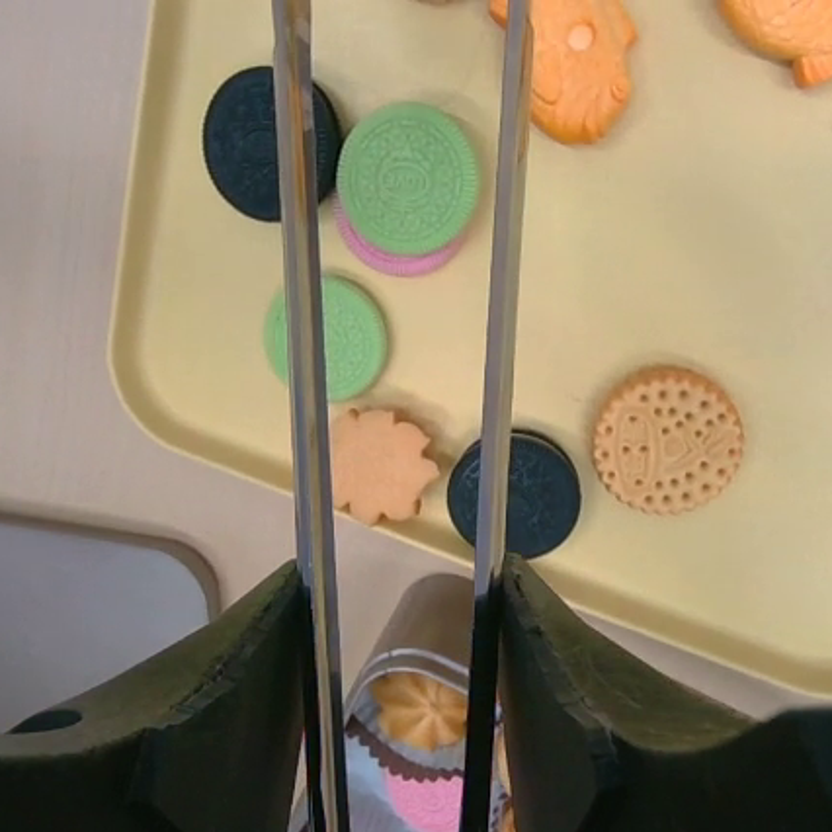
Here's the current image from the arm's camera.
How far should the jaws open to grab the tan round cookie at pixel [668, 438], in cm?

about 4.7 cm

Estimate how far the black cookie at pixel [239, 127] lies from the tan round cookie at pixel [668, 438] in the physical scene. (in cm)

about 16.9 cm

